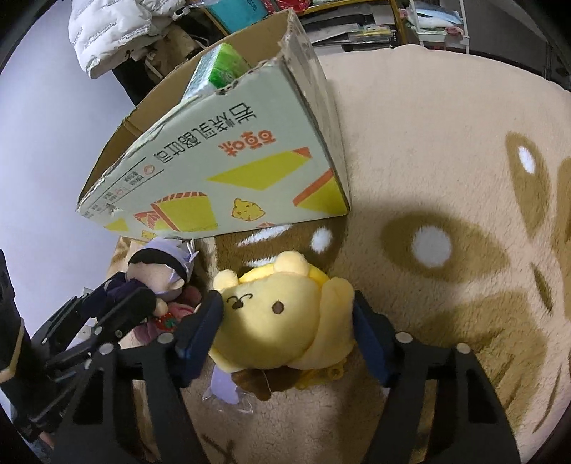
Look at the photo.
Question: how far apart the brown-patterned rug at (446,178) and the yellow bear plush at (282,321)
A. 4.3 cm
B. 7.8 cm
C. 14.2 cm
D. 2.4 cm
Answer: C

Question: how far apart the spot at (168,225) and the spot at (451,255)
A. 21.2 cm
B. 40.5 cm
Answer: A

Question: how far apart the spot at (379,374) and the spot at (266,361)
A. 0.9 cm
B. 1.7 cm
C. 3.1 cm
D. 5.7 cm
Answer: D

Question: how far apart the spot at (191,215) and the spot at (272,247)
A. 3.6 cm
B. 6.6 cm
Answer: B

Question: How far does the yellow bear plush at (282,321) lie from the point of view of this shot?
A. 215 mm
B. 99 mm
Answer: B

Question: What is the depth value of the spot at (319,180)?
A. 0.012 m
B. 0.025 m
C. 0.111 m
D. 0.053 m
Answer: C

